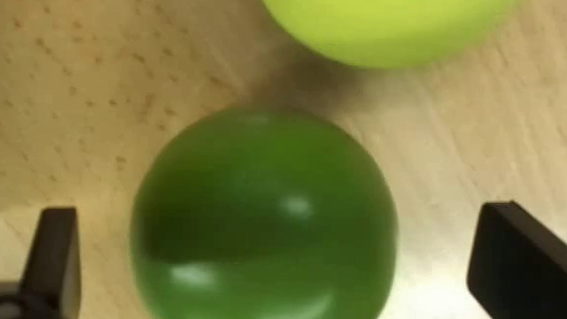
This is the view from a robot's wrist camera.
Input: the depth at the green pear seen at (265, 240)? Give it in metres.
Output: Approximately 0.148 m.
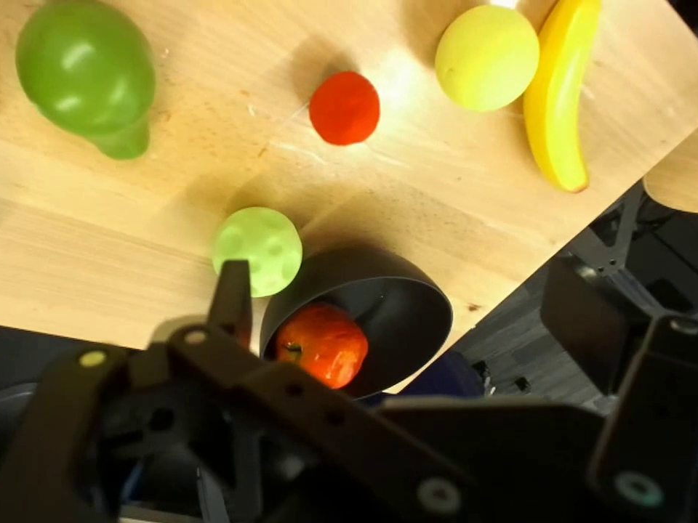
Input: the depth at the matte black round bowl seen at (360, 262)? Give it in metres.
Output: Approximately 0.415 m.
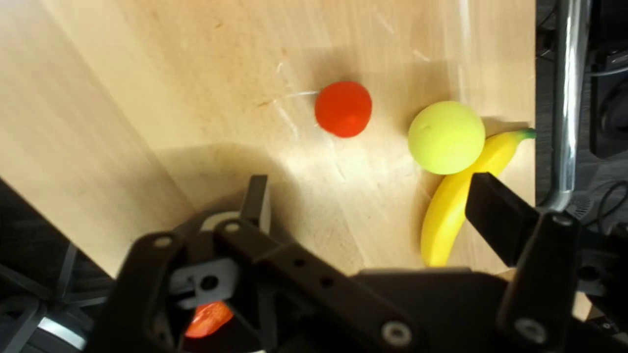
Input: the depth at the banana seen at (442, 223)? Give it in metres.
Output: Approximately 0.361 m.
